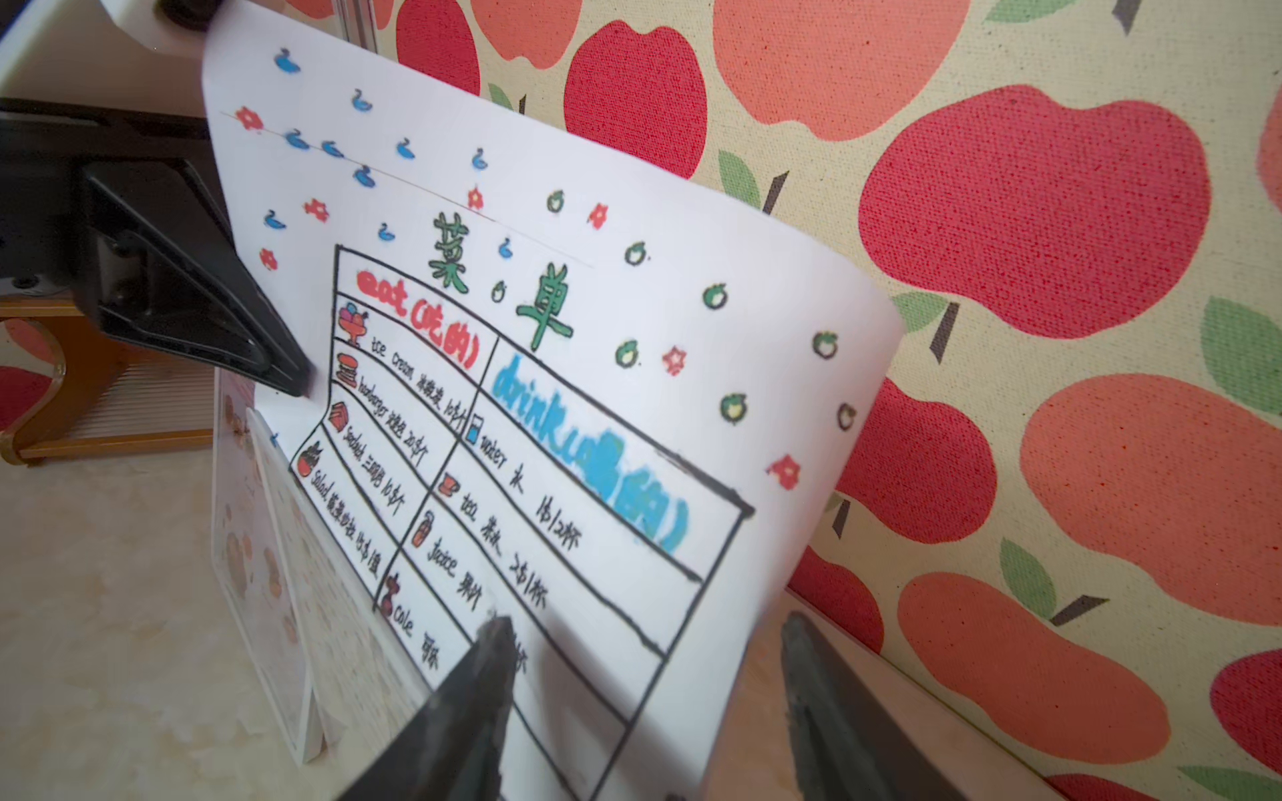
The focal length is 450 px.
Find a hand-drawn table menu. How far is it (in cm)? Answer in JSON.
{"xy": [567, 435], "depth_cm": 12.1}
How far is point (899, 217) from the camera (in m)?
0.355
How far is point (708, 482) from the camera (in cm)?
9.9
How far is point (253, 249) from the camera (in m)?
0.149
